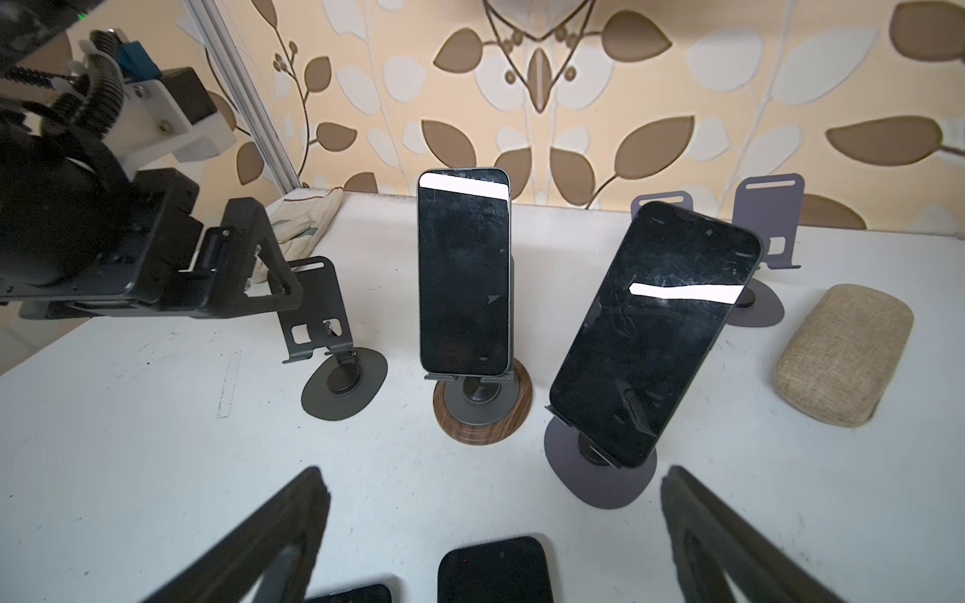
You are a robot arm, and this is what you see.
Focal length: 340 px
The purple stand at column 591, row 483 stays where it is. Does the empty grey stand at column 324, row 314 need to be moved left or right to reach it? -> right
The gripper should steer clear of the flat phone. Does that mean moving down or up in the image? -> up
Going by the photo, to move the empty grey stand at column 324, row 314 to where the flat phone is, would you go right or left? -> right
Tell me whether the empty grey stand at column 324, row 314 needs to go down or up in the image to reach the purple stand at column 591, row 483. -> down
